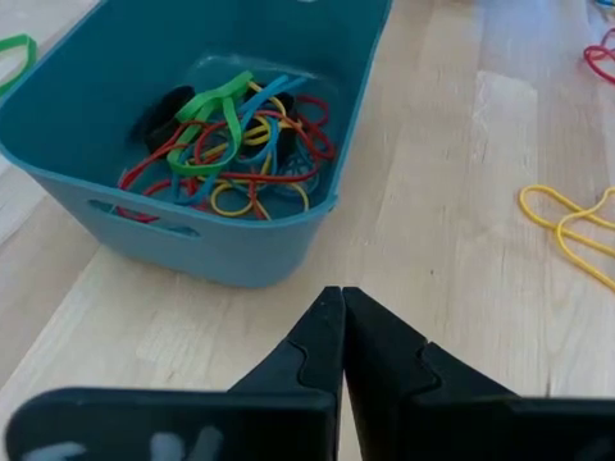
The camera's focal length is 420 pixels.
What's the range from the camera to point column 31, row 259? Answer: The camera is 0.21m from point column 31, row 259.
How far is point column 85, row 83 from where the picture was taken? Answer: Close to 0.20m.
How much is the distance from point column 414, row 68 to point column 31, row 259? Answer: Roughly 0.30m.
